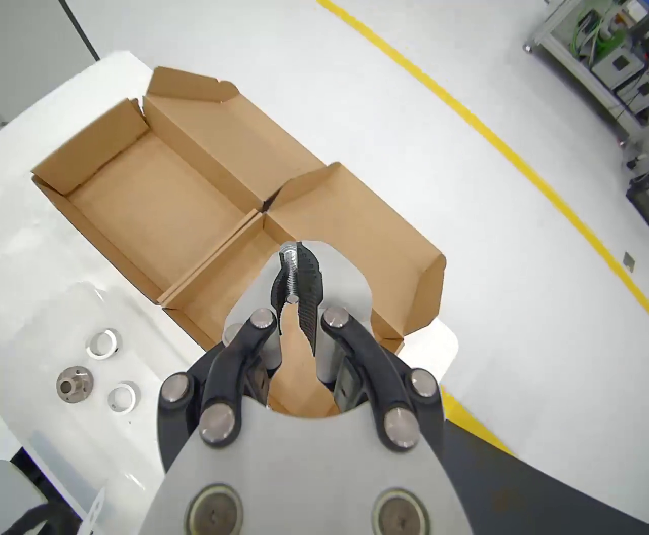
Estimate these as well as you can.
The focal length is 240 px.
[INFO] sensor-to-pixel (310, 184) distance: 0.488 m
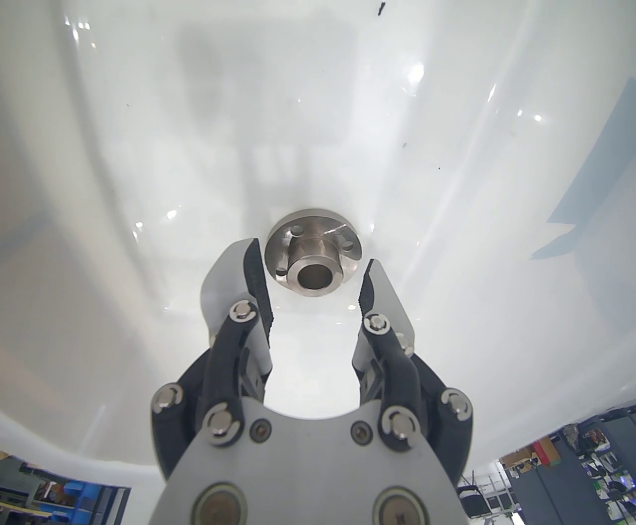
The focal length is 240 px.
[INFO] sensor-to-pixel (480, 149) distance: 0.111 m
